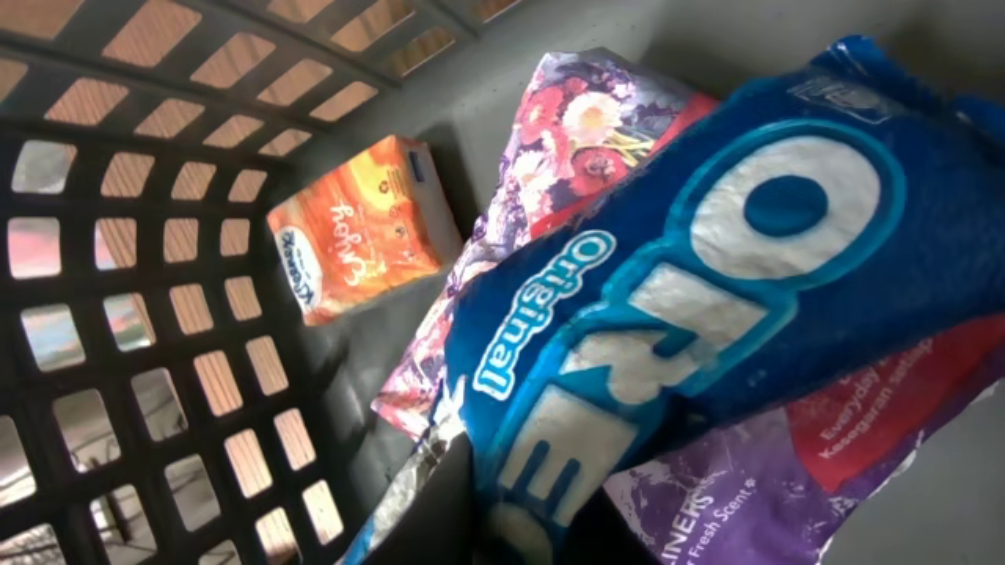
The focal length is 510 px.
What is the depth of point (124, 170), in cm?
17.3
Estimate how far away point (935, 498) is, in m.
0.153
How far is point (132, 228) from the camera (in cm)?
18.7
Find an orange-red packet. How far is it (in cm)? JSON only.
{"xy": [365, 229], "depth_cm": 18.7}
